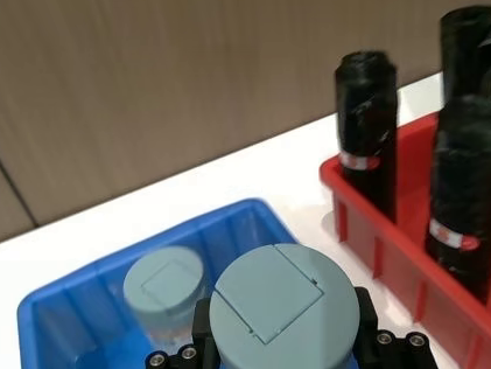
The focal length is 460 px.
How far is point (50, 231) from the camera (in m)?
0.448
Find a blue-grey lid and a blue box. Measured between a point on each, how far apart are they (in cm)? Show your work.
Blue-grey lid: at (283, 304), depth ≈ 15.5 cm
Blue box: at (84, 348), depth ≈ 31.8 cm
Gap in the image plane ≈ 15.5 cm
Depth gap = 31.8 - 15.5 = 16.3 cm
Distance = √(gap in the image plane² + depth gap²) = √(15.5² + 16.3²) = 22.5 cm
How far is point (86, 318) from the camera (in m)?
0.307
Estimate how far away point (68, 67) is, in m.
0.396
